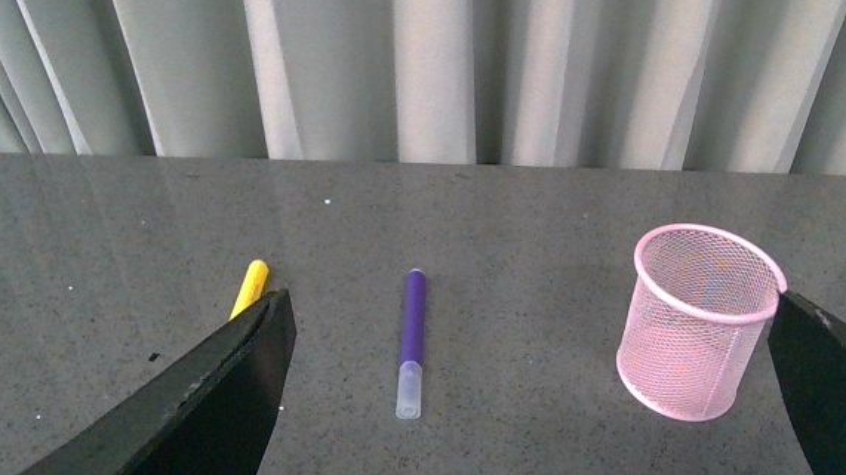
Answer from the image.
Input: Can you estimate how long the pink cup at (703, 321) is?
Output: 123 millimetres
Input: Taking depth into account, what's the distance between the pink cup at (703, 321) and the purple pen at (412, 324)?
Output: 205 millimetres
